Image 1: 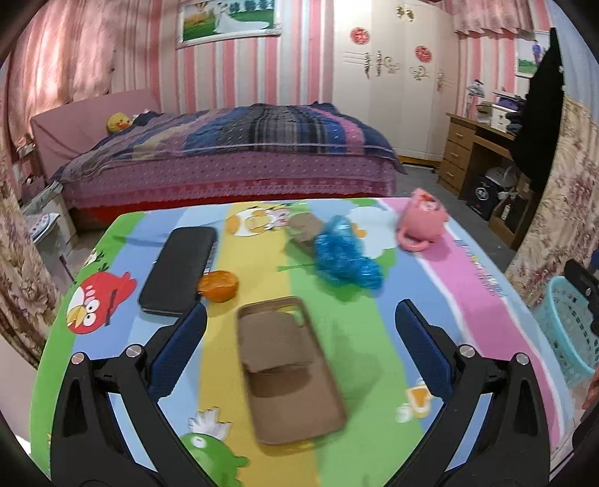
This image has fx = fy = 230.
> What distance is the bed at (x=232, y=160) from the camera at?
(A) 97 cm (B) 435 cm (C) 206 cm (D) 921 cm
(A) 97 cm
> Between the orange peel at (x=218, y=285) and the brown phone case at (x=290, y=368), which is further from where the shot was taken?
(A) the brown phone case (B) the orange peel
(B) the orange peel
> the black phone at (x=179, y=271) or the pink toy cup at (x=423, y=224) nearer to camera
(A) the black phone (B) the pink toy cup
(A) the black phone
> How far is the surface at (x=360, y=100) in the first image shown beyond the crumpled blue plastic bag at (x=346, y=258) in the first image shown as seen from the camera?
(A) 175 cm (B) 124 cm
(A) 175 cm
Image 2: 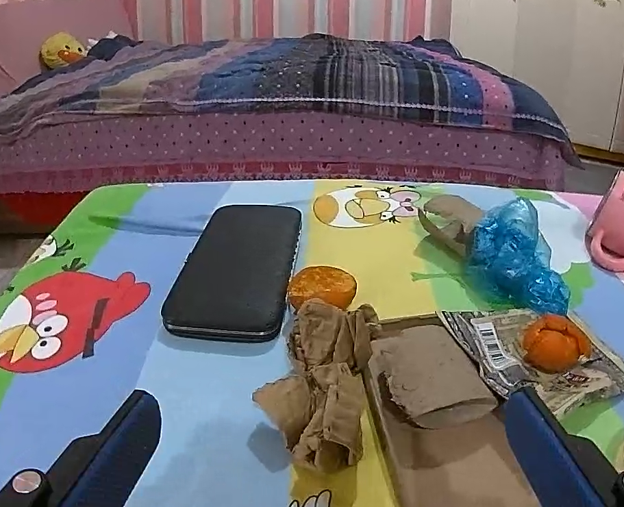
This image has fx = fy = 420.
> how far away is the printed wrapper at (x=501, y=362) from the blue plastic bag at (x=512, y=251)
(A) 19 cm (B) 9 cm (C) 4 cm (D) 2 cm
(B) 9 cm
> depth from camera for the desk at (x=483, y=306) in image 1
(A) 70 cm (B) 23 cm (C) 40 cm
(B) 23 cm
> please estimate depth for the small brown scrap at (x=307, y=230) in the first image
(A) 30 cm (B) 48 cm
(A) 30 cm
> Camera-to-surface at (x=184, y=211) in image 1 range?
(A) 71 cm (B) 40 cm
(B) 40 cm
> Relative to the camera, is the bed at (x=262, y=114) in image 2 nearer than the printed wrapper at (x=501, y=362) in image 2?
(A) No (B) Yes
(A) No
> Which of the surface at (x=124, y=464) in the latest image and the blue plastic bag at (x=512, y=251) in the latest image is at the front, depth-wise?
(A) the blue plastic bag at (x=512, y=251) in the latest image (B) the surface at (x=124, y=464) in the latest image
(B) the surface at (x=124, y=464) in the latest image
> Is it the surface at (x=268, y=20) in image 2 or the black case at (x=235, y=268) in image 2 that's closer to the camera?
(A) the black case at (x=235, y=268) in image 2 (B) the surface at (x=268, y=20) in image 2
(A) the black case at (x=235, y=268) in image 2
